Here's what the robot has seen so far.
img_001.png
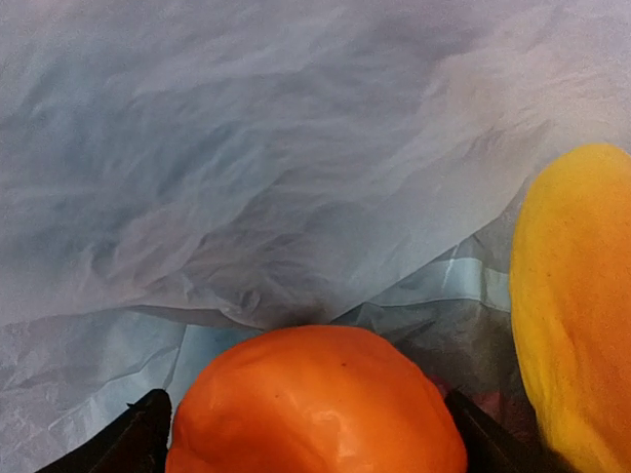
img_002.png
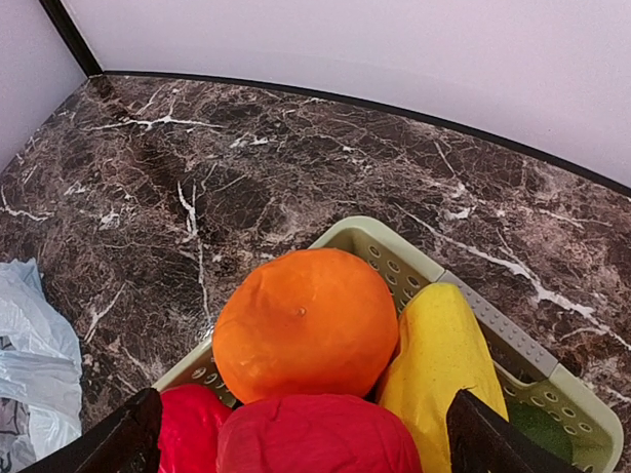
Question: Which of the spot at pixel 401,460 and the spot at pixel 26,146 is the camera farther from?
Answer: spot at pixel 26,146

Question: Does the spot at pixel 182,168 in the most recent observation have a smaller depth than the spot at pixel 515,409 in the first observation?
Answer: No

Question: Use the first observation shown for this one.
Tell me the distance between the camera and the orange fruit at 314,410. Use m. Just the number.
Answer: 0.064

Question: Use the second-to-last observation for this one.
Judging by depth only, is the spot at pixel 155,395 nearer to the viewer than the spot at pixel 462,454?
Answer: No

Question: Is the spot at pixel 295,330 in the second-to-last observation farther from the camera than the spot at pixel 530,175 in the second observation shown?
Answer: No

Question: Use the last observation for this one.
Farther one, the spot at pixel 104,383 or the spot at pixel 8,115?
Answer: spot at pixel 8,115

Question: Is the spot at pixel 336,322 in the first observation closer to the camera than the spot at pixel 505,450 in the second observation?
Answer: No

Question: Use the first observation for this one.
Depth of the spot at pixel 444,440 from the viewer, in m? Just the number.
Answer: 0.064

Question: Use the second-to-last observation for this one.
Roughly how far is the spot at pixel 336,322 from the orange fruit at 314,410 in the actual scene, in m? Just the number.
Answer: 0.040

